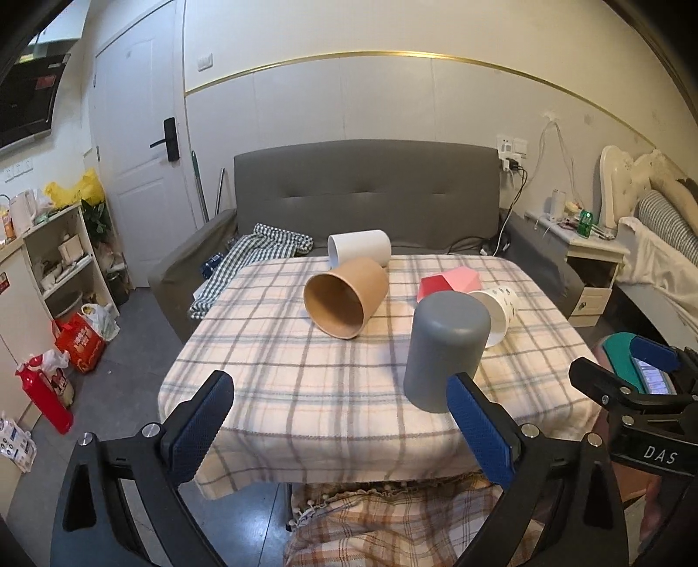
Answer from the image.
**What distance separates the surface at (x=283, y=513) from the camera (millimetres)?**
538 millimetres.

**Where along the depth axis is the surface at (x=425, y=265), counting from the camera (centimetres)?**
49.4 centimetres.

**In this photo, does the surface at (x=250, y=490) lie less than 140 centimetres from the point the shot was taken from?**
Yes.

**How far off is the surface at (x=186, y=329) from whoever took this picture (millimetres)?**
844 millimetres.

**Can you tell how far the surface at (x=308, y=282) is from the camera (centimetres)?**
32.9 centimetres.

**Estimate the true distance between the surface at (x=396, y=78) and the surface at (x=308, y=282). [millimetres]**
1068 millimetres.

